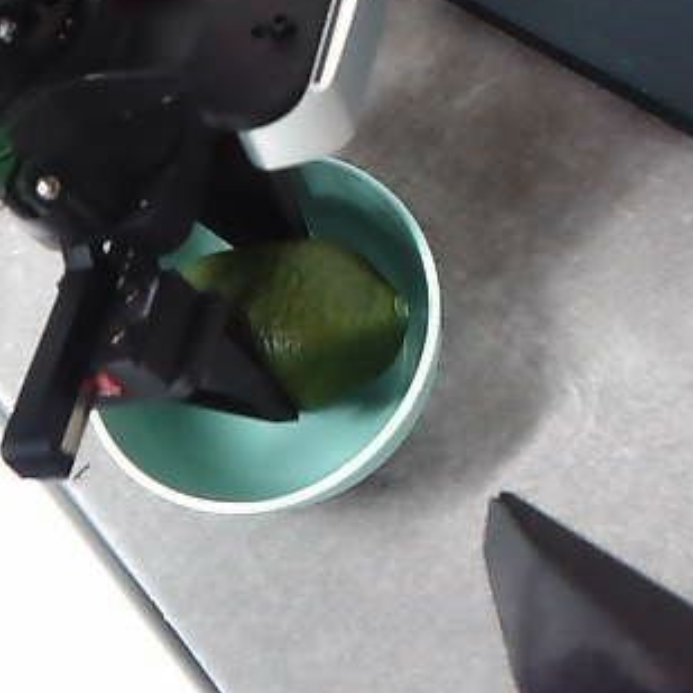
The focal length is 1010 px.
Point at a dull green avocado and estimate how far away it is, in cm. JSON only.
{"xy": [326, 321], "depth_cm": 30.0}
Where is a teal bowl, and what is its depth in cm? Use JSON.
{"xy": [216, 463], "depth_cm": 33.9}
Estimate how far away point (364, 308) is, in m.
0.305
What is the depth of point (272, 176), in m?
0.290
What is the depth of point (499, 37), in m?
0.380
